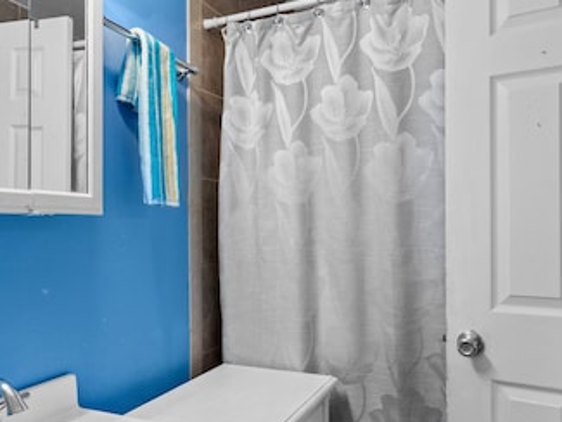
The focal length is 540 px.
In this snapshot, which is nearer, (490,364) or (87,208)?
(87,208)

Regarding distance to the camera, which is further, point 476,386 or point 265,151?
point 265,151

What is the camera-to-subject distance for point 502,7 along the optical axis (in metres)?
1.46

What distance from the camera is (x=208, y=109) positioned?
74.7 inches

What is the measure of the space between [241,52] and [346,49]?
356mm

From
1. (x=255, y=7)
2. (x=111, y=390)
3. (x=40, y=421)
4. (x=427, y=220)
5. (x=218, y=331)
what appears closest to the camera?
(x=40, y=421)

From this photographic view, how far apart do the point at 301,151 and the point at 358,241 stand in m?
0.34

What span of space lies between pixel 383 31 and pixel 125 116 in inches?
31.3

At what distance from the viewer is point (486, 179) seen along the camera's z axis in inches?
57.0

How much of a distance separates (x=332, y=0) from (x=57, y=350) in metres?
1.29

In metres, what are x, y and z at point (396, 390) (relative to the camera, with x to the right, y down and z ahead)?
(0.34, 0.54, 1.60)

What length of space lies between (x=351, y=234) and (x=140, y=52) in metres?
0.79

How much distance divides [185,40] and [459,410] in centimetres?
139

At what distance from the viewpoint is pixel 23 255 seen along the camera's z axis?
1.11 meters

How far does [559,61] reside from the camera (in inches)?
54.5

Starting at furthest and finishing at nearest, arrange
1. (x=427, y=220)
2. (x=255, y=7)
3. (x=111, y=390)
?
1. (x=255, y=7)
2. (x=427, y=220)
3. (x=111, y=390)

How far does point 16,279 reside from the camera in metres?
1.09

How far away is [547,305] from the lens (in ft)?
4.49

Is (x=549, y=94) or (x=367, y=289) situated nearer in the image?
(x=549, y=94)

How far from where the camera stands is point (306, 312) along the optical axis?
171cm

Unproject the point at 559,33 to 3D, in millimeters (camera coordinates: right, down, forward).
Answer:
(657, -416, 1387)

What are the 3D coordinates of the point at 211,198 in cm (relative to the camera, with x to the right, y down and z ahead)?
(-25, -4, 191)

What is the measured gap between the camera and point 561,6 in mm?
1397
